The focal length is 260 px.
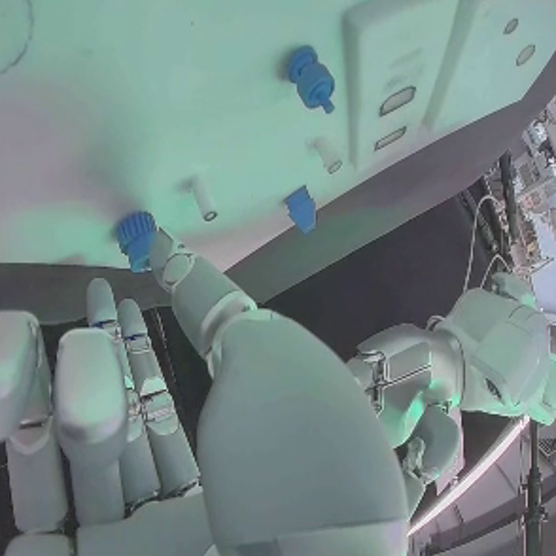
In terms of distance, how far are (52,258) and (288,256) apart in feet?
0.993

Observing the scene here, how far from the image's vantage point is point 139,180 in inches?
4.14

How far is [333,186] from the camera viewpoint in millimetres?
229

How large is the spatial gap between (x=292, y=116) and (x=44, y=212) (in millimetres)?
123

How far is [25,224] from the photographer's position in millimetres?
75

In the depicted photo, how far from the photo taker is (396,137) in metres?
0.177

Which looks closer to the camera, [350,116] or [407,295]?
[350,116]

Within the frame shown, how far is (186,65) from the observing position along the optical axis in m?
0.074

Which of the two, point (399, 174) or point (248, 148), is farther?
point (399, 174)

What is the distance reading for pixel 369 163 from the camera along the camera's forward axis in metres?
0.201

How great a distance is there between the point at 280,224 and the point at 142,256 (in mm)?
155

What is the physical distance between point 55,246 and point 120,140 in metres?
0.065

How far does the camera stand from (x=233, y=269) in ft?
0.999

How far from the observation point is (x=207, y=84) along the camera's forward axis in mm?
85

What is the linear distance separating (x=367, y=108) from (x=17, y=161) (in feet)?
0.530

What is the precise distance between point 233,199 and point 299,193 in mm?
58

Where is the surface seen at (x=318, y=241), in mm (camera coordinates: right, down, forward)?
(59, -43, 376)

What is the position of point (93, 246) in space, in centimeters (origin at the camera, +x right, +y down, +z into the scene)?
(-10.3, -1.9, 12.1)

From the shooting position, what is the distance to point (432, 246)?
671 millimetres

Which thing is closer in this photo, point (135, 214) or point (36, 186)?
point (36, 186)

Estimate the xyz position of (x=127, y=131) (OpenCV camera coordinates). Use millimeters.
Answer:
(-52, -47, 81)

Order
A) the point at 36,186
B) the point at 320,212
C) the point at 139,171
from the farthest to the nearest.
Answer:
the point at 320,212 → the point at 139,171 → the point at 36,186

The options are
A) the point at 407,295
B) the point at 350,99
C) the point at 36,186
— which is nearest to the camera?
the point at 36,186
